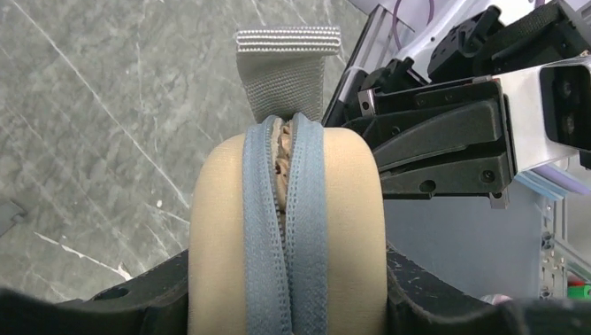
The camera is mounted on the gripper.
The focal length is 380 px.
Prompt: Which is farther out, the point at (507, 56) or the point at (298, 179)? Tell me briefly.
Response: The point at (507, 56), I'd say.

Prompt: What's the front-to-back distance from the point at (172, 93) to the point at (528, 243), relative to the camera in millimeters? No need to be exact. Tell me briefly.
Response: Looks like 204 mm.

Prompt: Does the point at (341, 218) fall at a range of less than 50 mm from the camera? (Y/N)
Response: N

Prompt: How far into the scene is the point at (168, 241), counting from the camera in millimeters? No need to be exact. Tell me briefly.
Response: Close to 435 mm.

